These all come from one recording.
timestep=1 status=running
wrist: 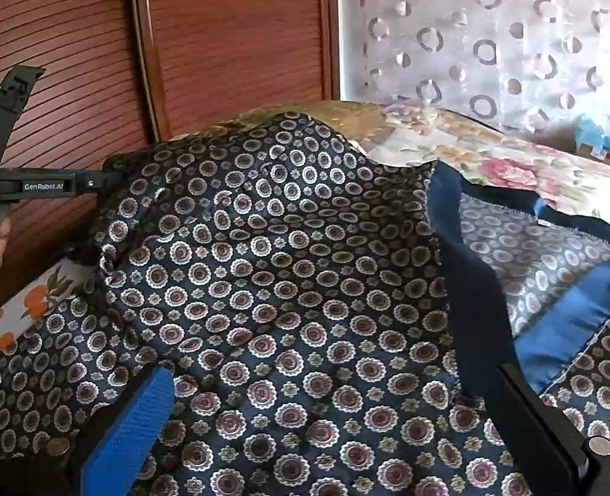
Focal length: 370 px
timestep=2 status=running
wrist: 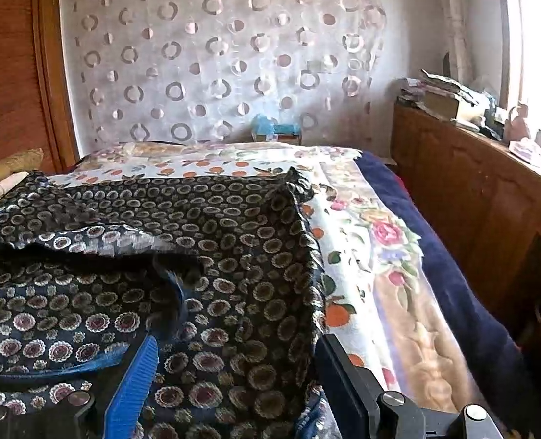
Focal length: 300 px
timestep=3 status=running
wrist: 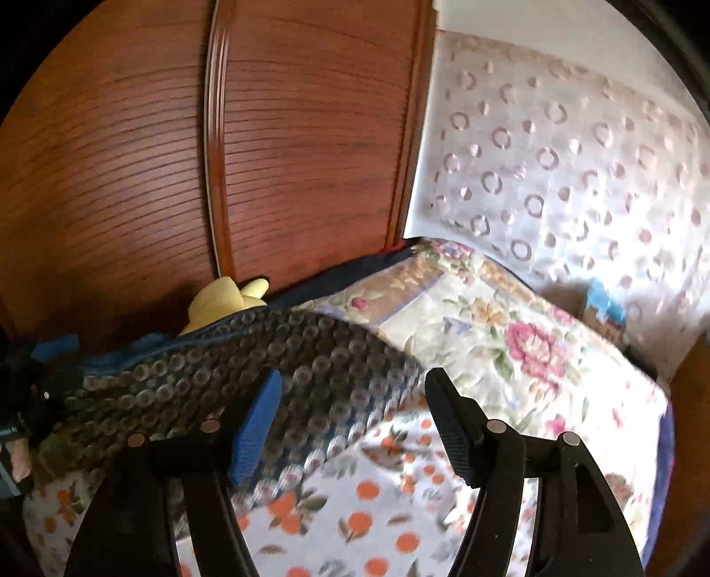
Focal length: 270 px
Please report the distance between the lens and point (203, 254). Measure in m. 0.436 m
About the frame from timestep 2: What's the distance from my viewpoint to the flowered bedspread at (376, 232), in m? 0.842 m
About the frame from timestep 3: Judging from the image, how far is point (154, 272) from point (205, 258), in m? 0.099 m
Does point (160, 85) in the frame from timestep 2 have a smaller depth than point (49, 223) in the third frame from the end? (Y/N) N
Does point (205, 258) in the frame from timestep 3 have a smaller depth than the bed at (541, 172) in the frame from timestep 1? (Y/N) Y
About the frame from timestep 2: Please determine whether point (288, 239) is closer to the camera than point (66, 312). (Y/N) N
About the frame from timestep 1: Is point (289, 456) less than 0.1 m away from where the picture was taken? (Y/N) N
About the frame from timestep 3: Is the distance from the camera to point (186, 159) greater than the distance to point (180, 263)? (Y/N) N
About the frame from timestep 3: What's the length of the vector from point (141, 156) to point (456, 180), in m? 0.899 m
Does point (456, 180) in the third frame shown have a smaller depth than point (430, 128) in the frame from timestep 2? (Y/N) Y
